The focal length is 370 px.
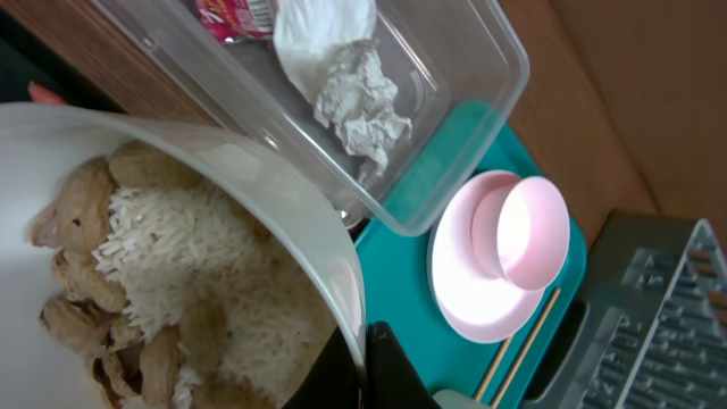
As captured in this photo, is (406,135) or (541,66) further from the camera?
(541,66)

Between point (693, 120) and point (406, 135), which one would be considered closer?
point (406, 135)

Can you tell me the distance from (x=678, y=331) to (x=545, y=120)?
1.416ft

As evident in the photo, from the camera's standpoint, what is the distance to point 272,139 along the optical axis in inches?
11.77

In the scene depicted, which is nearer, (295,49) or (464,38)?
(295,49)

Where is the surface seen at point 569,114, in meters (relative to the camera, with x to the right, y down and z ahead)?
(0.277, -0.123, 0.493)

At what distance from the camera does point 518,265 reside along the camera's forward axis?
0.431 meters

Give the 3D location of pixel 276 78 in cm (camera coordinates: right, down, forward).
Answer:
(-7.1, -10.3, 29.9)

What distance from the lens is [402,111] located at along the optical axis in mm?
357

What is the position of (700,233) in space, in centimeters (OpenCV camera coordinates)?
(44.2, 3.7, 48.0)

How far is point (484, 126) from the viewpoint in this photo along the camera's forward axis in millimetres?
290

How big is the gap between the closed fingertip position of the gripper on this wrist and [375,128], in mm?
245

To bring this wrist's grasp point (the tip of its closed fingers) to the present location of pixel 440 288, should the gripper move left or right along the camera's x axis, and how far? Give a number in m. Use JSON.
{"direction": "right", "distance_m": 0.079}

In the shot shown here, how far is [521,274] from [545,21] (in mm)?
319

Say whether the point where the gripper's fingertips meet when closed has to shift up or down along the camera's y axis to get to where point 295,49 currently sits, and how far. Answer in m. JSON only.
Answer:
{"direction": "up", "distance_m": 0.155}

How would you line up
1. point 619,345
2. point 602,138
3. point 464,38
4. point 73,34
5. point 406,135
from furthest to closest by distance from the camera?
point 602,138 > point 619,345 > point 406,135 > point 464,38 > point 73,34

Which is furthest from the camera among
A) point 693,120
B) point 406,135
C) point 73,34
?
point 693,120

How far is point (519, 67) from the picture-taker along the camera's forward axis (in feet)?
0.970

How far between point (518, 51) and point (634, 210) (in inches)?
17.59

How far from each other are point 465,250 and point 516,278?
67 mm

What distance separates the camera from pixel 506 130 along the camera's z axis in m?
0.412

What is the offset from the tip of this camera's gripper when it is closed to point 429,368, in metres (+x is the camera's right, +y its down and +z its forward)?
(0.070, 0.138, 0.292)

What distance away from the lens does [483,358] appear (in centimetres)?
42.4

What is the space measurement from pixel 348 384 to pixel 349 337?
0.011m

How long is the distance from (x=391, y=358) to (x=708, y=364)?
2.574ft

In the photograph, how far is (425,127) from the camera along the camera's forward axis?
14.50 inches

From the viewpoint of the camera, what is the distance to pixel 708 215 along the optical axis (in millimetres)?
565
